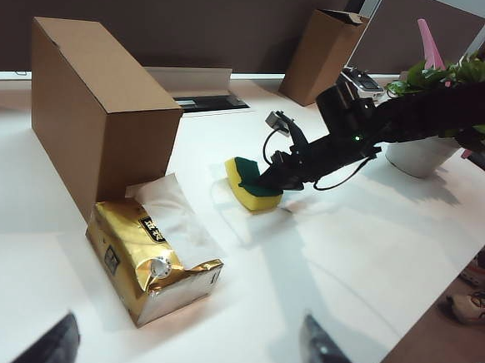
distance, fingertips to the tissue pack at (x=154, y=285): 0.292m.
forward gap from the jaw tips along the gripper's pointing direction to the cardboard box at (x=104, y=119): 0.293m.
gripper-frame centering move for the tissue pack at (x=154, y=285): 0.062m to the left; 0.195m down.
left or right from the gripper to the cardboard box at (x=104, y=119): Left.
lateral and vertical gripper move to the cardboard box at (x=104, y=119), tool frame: 0.114m to the left; 0.054m down.
